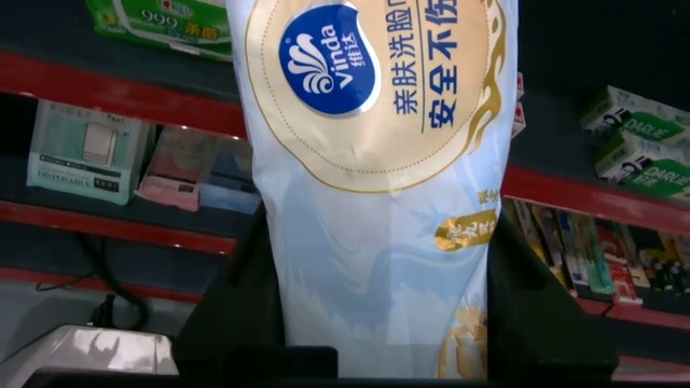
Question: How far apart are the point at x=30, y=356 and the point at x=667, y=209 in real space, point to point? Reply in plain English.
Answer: The vector from the point at x=30, y=356 to the point at x=667, y=209 has a length of 1.18 m.

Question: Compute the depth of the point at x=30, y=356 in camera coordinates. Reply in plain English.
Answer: The point at x=30, y=356 sits 0.79 m from the camera.

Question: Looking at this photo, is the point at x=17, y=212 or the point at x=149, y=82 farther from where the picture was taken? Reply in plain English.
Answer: Between the point at x=17, y=212 and the point at x=149, y=82, the object deeper in the scene is the point at x=17, y=212.

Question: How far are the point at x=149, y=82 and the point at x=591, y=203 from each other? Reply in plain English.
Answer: The point at x=591, y=203 lies at a distance from the point at x=149, y=82 of about 0.50 m.

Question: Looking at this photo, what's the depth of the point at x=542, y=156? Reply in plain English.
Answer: Seen from the camera, the point at x=542, y=156 lies at a depth of 0.41 m.

